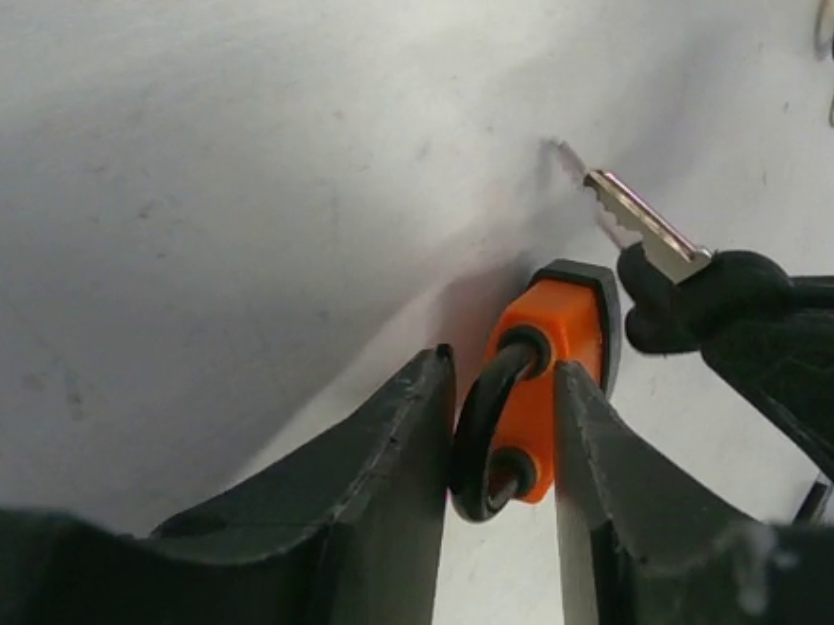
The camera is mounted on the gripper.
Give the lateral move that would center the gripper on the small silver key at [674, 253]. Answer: Right 3.4 centimetres
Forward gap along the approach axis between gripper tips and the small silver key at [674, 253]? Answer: 2.5 centimetres
